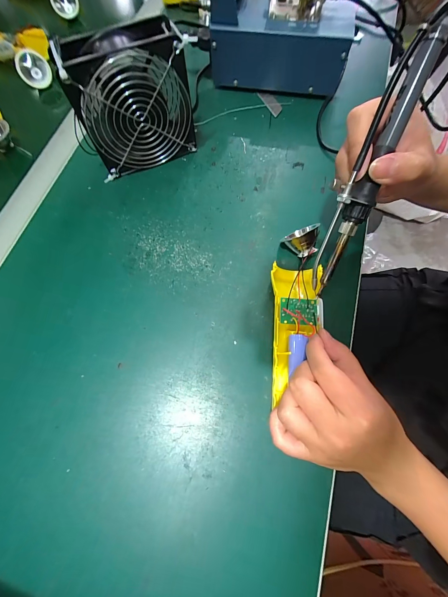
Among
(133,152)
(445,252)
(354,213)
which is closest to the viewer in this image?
(354,213)

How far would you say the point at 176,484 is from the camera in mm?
219

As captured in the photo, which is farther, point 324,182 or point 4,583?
point 324,182

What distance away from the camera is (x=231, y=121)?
1.160 ft

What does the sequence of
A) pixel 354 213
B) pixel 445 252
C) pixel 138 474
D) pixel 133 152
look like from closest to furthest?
pixel 354 213 → pixel 138 474 → pixel 133 152 → pixel 445 252

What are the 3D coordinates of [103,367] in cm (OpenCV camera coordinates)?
(-12.2, 7.0, 25.3)

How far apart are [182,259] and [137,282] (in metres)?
0.057

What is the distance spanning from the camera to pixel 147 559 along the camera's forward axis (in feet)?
0.669

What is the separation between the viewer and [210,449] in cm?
22.7

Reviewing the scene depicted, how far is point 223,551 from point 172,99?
43.6 centimetres

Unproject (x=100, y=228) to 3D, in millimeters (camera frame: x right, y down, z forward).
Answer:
(-152, -86, 307)

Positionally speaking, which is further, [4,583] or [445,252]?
[445,252]

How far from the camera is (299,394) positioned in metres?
0.182

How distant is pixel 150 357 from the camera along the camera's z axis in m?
0.255

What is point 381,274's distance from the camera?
482 mm

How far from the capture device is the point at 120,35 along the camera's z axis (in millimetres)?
229

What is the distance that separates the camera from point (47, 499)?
0.216 m

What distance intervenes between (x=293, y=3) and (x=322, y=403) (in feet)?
1.518

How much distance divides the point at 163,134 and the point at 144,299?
19.9 centimetres

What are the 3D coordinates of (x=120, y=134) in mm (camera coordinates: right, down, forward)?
(-117, -184, 279)

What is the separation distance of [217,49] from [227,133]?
0.337 ft

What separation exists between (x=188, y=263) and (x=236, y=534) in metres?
0.260
